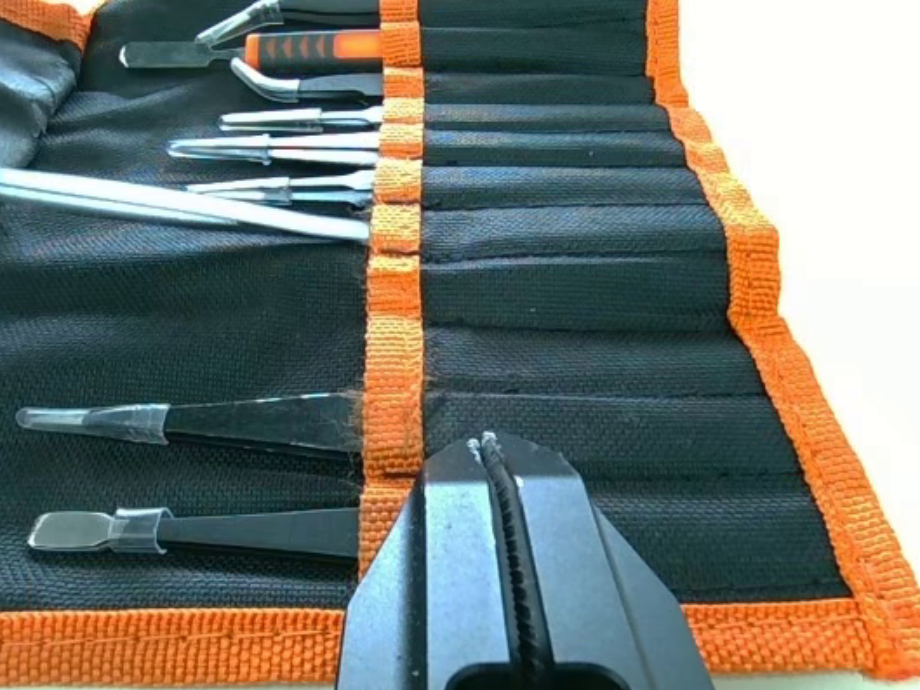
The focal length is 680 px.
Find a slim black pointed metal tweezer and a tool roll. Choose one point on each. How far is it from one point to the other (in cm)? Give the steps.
Slim black pointed metal tweezer: at (315, 424), depth ≈ 10.9 cm
Tool roll: at (562, 287), depth ≈ 12.5 cm
Offset across the image ≈ 5.0 cm
Depth offset = 12.5 − 10.9 = 1.6 cm
Straight-line distance = √(offset across the image² + depth offset²) = √(5.0² + 1.6²) = 5.2 cm
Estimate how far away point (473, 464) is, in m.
0.083
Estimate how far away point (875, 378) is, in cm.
12.4
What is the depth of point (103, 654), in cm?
9.4
